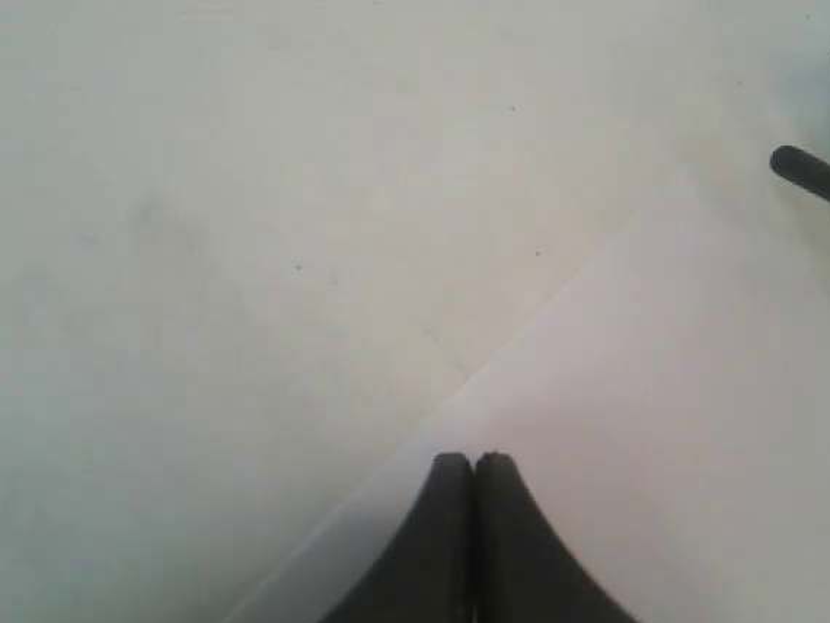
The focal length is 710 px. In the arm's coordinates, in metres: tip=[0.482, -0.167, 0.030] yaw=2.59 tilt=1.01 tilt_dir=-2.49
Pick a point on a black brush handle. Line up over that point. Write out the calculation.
Black brush handle: at (797, 166)
Where the gripper would land: (458, 515)
Offset right in the image ≈ 0.106 m
Offset up in the image ≈ 0.116 m
Image right, in the arm's axes = (cos(yaw), sin(yaw)) = (cos(2.59), sin(2.59)) = (-0.852, 0.524)
Image up, in the arm's axes = (-sin(yaw), cos(yaw)) = (-0.524, -0.852)
Move = offset right * image right + offset up * image up = 0.106 * (-0.852, 0.524) + 0.116 * (-0.524, -0.852) = (-0.151, -0.043) m
Goal = tip + move = (0.482, -0.167) + (-0.151, -0.043) = (0.331, -0.210) m
Length of the move = sqrt((-0.151)^2 + (-0.043)^2) = 0.157 m
Lined up before the move (within 0.02 m)? 0.157 >= 0.02, so no
